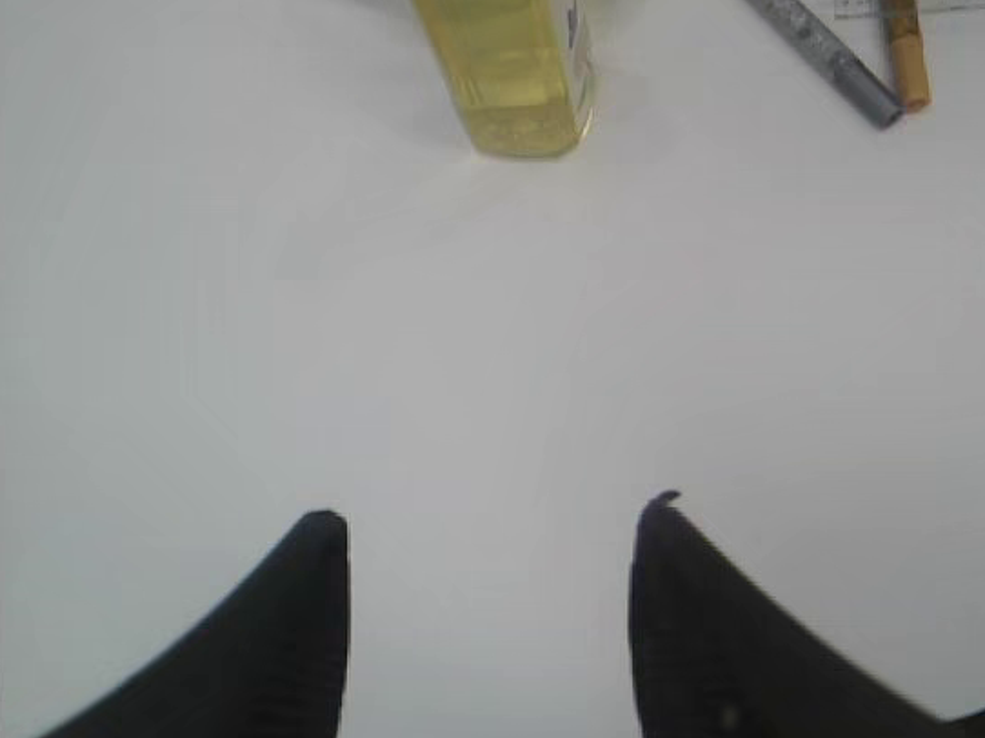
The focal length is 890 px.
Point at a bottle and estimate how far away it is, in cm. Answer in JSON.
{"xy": [507, 40], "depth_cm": 36.3}
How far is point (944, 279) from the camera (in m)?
0.38
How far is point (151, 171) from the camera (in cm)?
49.1
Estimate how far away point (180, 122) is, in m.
0.50
